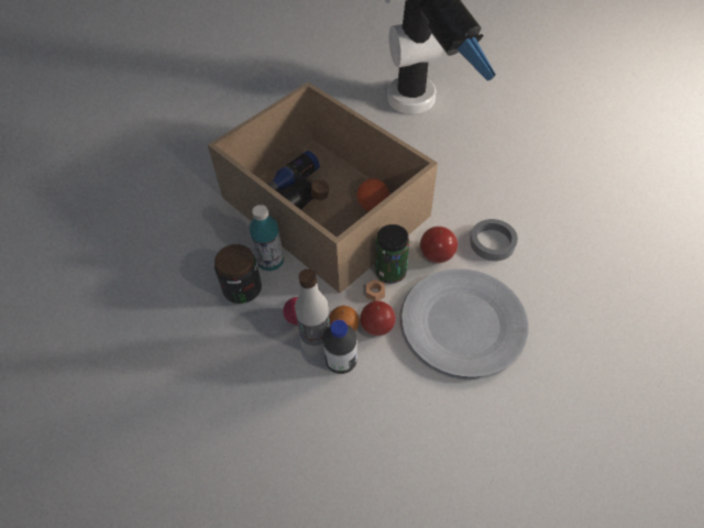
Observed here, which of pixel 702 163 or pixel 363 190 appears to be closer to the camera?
pixel 363 190

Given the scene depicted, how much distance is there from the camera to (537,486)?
1027mm

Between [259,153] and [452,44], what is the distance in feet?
1.78

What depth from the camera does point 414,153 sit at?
1278mm

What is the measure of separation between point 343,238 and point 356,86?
70.6 centimetres

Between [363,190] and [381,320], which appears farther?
[363,190]

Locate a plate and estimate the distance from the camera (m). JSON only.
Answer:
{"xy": [465, 322], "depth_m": 1.217}

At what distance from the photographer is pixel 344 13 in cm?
190.3

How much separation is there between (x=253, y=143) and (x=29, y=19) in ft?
3.56

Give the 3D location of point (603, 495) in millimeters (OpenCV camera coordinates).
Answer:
(427, 393, 1016)

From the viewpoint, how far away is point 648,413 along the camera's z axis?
3.613 feet

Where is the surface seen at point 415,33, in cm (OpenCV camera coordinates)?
(15.2, -55.2, 143.4)

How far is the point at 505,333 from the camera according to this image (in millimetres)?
1196

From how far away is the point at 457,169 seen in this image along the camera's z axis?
1482mm

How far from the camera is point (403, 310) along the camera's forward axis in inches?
48.06

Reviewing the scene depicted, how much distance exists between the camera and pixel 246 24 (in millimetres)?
1876

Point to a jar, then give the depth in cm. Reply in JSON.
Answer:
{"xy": [238, 273], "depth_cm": 117.5}

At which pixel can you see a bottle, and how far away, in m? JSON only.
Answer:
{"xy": [295, 171], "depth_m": 1.417}

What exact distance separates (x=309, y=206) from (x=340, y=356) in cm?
44.6
